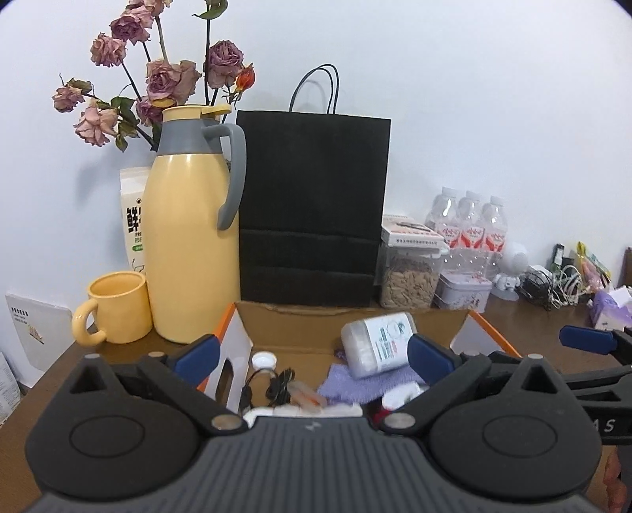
I'm wondering how far the yellow jug @ x=190, y=253 is from the surface at x=538, y=150. Answer in cm.
=> 78.0 cm
what depth is the surface at x=159, y=260 at
Answer in cm.
=> 33.4 cm
How far does the crumpled lilac cloth @ x=356, y=385 lie from the point of view of this shot in cm?
=> 30.3 cm
depth check: the black paper bag @ x=312, y=209 beyond the yellow mug @ x=115, y=308?
=> Yes
I'm trying to figure out if the surface at x=360, y=21 or the yellow jug @ x=190, y=253 is closer to the camera. Which?
=> The yellow jug @ x=190, y=253
How far back from the lens is the open cardboard box @ x=284, y=330 in cm?
=> 36.6 cm
Camera-to-surface at x=198, y=315 range in cm?
=> 36.0 cm
